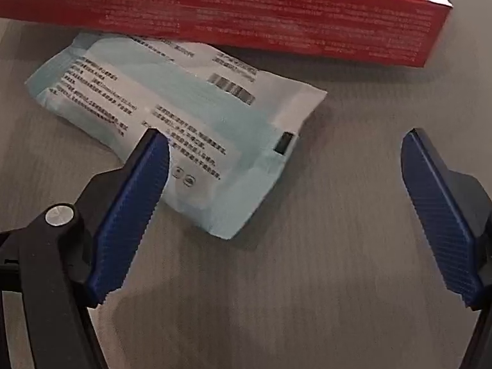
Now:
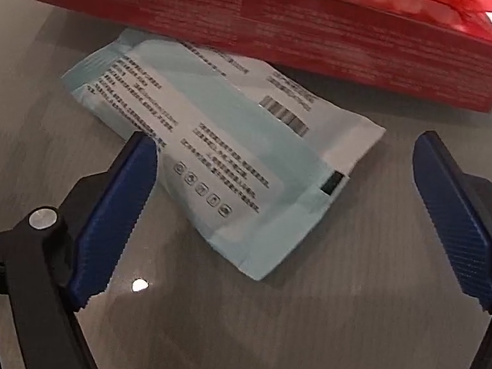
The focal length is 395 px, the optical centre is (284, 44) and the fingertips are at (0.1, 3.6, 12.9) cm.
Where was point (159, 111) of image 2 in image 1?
[118, 99]
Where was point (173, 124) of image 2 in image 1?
[132, 109]
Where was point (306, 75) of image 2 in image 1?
[247, 51]
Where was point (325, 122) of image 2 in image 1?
[269, 90]
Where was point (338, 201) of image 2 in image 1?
[292, 160]
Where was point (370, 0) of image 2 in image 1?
out of view
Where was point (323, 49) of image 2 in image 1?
[259, 26]
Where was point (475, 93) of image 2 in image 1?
[405, 49]
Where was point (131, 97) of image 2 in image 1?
[91, 91]
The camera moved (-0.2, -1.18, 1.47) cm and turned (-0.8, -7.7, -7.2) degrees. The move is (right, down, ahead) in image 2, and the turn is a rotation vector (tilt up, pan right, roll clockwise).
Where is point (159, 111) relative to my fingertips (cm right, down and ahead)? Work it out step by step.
Same point in image 1: (118, 99)
Lens distortion: significant, but it mostly cancels in the depth
With the camera's turn undone = (118, 99) rotated by (0.8, 7.7, 7.2) degrees = (173, 74)
Parallax in y = 74 - 111 = -37 px
Pixels from centre = 74 - 44 = 30 px
Depth = (focal length * move down - pixels from centre * move ahead) / parallax = (395 * (-1.18) - 30 * 1.47) / (-37) = (-466.1 - 44.1) / (-37) = -510.2 / (-37) = 13.8 cm
Right of the camera ≈ -4.6 cm
Down from the camera ≈ 2.4 cm
From the fingertips = (right, down, depth) - fingertips = (-4.6, 2.4, 13.8) - (0.1, 3.6, 12.9) = (-4.7, -1.2, 0.9) cm
Between the fingers? maybe
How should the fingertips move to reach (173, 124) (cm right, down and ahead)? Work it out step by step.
Same point in image 1: (132, 109)
Lens distortion: significant, but it mostly cancels in the depth
With the camera's turn undone = (132, 109) rotated by (0.8, 7.7, 7.2) degrees = (184, 85)
Parallax in y = 85 - 124 = -39 px
Pixels from centre = 85 - 44 = 41 px
Depth = (focal length * move down - pixels from centre * move ahead) / parallax = (395 * (-1.18) - 41 * 1.47) / (-39) = (-466.1 - 60.27) / (-39) = -526.37 / (-39) = 13.5 cm
Right of the camera ≈ -4.0 cm
Down from the camera ≈ 2.9 cm
From the fingertips = (right, down, depth) - fingertips = (-4.0, 2.9, 13.5) - (0.1, 3.6, 12.9) = (-4.1, -0.7, 0.6) cm
Between the fingers? maybe
